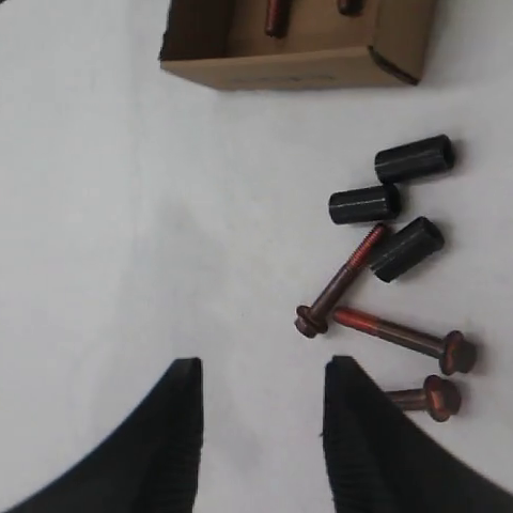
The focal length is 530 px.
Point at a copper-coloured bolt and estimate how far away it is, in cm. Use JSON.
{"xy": [437, 398], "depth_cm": 23.8}
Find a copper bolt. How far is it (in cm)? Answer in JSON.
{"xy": [273, 31], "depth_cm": 32.5}
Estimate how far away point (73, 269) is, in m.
0.483
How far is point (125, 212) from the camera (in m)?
0.433
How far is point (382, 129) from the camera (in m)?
0.281
